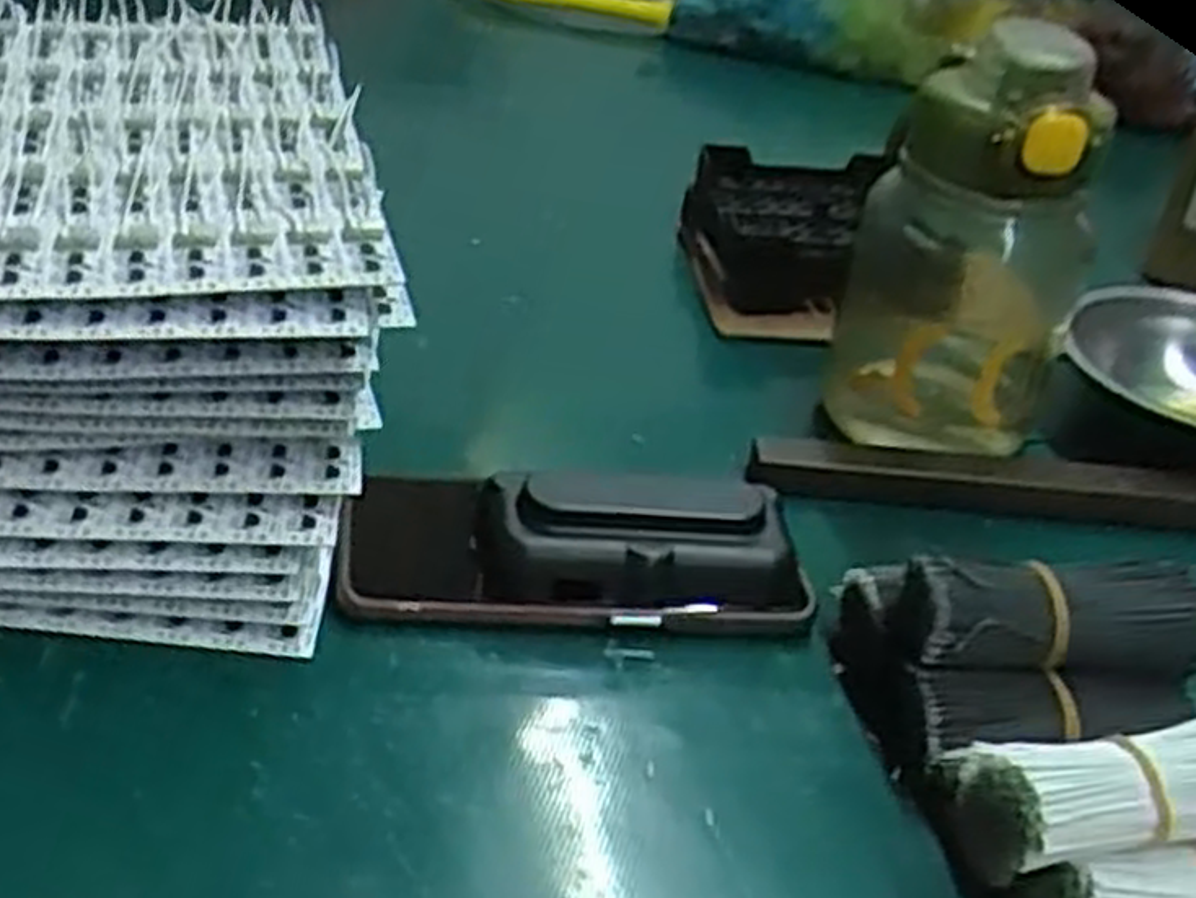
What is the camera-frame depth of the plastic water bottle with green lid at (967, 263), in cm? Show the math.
Edge pixels: (1030, 16), (929, 453)
Physical size across the line of sight ≈ 18.3 cm
Size in the image = sqrt((1030 - 929)^2 + (453 - 16)^2) = 449 px
Focal length ≈ 1260 px
Distance = focal length * physical size / size in the image = 1260 * 18.3 / 449 = 51.4 cm
